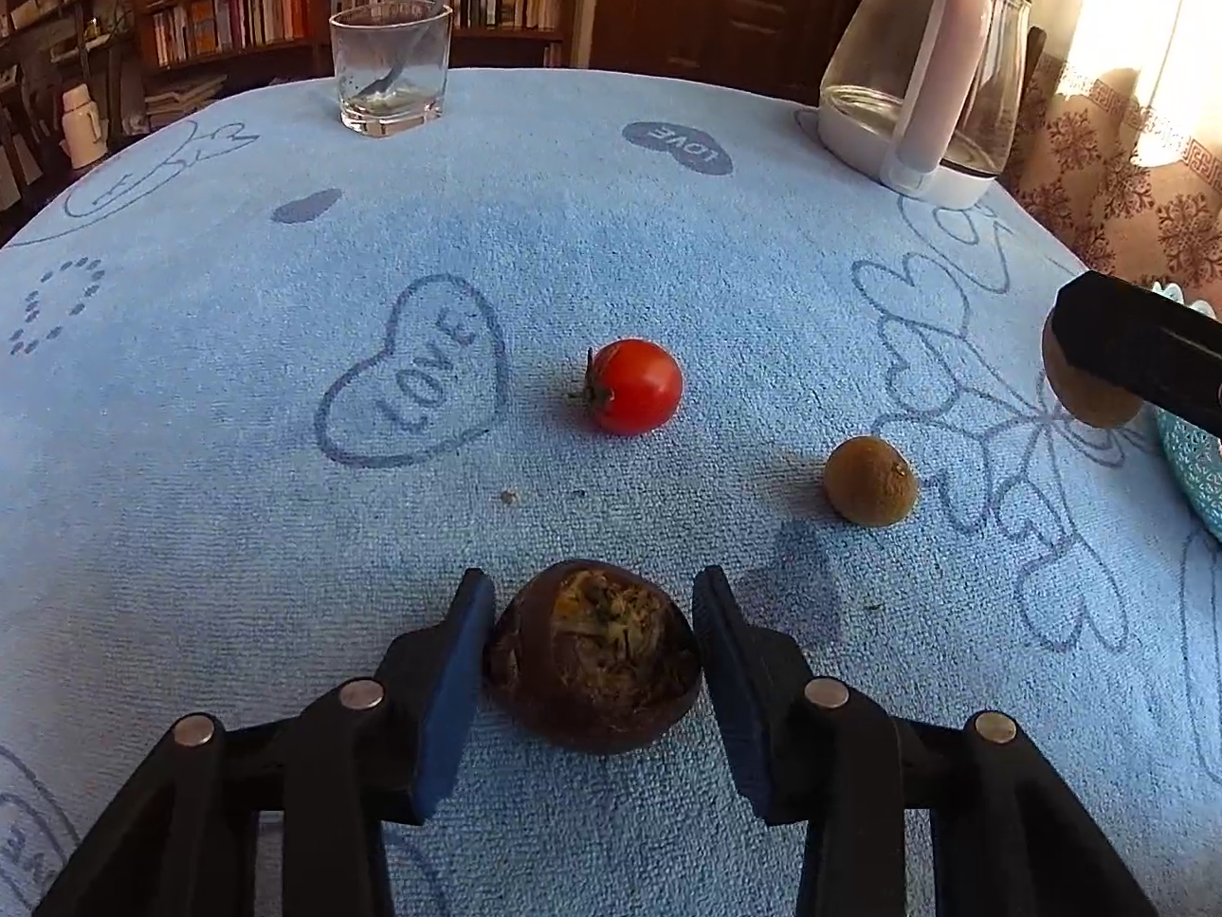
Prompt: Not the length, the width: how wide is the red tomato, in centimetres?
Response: 2.7 centimeters.

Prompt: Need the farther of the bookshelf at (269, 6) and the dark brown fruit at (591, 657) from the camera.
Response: The bookshelf.

